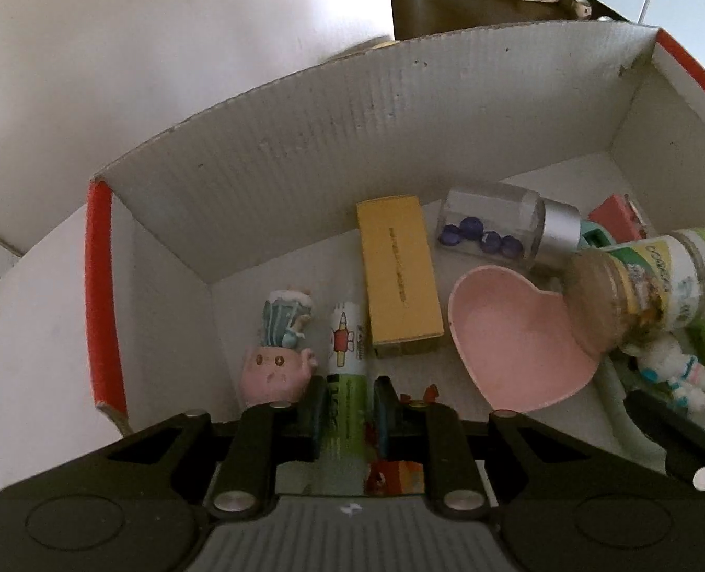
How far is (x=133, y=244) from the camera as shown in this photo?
132mm

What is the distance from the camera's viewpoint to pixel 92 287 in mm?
101

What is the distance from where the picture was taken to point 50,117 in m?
0.633

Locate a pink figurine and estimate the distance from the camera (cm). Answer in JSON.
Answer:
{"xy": [278, 352], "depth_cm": 16.8}

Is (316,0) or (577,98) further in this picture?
(316,0)

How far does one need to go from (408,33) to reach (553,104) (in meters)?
1.604

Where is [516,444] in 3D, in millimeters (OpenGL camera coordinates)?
(37, -35, -77)

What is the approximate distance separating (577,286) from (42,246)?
1.254 ft

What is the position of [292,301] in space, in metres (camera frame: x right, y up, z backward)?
(-0.027, -0.007, -0.178)

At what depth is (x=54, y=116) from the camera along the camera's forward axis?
0.638m

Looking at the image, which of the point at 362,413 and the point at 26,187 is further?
the point at 26,187

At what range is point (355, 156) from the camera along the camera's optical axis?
0.536ft

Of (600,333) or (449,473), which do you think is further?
(600,333)

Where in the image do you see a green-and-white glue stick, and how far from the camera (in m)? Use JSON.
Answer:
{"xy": [346, 362], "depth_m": 0.171}

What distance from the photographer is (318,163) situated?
160mm

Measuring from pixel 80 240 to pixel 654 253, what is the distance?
14.19 inches

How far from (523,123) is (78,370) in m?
0.308

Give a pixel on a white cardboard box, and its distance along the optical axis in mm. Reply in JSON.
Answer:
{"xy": [354, 154], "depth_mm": 163}

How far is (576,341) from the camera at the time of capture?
152 millimetres

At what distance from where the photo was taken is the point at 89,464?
0.058 meters

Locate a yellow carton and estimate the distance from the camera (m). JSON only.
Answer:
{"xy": [399, 269], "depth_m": 0.170}
